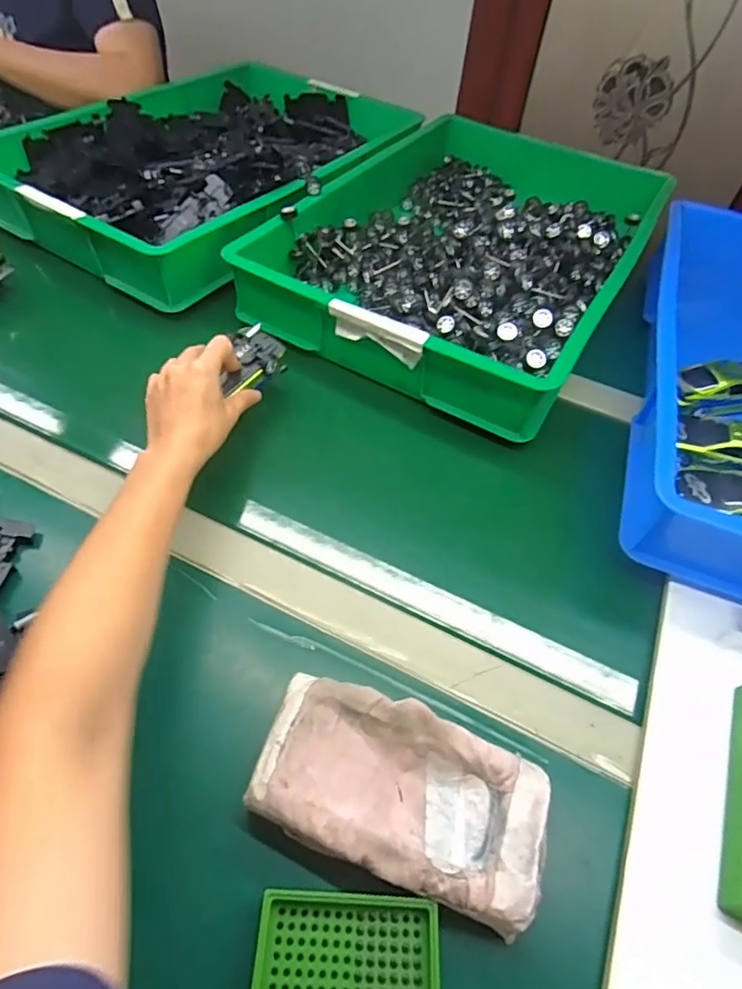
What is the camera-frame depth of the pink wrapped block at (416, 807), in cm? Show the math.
Opposite edges: (267, 734), (542, 868)
True size parallel to the image plane: about 18.1 cm
Apparent size = sqrt((542 - 267)^2 + (868 - 734)^2) = 306 px
Focal length: about 540 px
Depth = focal length * true size / apparent size = 540 * 18.1 / 306 = 31.9 cm
